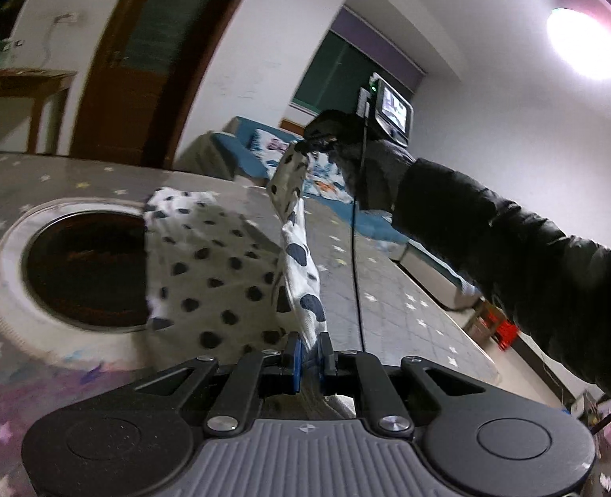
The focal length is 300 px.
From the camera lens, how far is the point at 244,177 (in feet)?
5.071

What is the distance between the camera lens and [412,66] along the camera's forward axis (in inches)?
130.39

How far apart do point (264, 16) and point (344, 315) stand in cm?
233.6

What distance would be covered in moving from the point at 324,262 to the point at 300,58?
223.7 cm

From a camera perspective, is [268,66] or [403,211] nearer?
[403,211]

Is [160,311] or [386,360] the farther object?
[386,360]

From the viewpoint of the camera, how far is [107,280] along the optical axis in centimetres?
26.5

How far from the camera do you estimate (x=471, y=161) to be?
2.968 m

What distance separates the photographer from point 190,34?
173.2 cm

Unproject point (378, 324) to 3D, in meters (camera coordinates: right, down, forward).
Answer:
(0.109, 0.112, 0.420)

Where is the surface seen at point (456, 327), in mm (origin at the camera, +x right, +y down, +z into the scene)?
(312, 159, 535)

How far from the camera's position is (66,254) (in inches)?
10.21

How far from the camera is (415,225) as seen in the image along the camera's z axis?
0.315 metres

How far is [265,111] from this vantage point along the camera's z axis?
223.5cm

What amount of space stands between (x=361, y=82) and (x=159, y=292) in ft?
12.140

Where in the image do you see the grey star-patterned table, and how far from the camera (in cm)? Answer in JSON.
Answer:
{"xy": [389, 301], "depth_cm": 50.4}

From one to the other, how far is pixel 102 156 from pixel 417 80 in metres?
3.951

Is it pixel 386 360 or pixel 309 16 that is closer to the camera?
pixel 386 360
